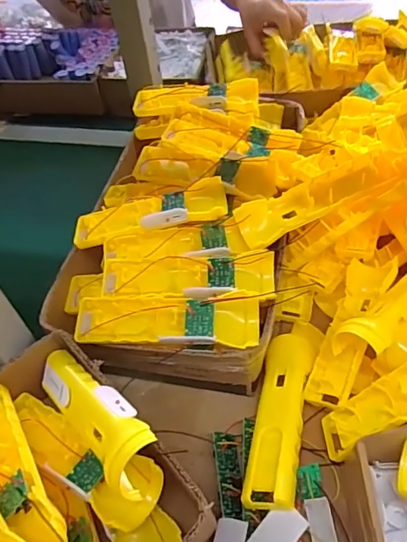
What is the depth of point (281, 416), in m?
0.416
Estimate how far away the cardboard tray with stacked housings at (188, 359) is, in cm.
52.4
